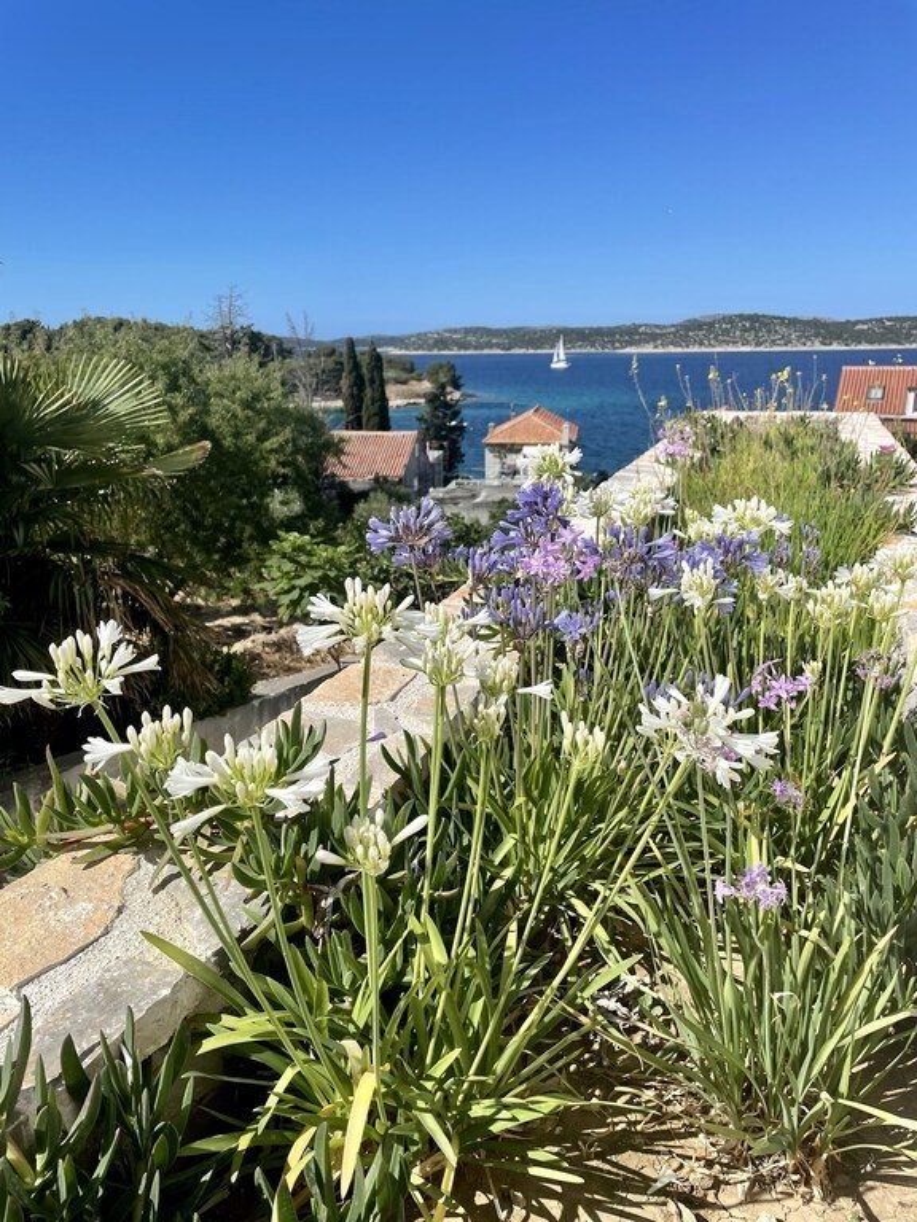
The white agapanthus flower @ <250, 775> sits 119 cm from the camera.
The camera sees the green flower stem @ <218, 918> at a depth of 125 cm.
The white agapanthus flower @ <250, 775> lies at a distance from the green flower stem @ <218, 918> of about 19 cm.
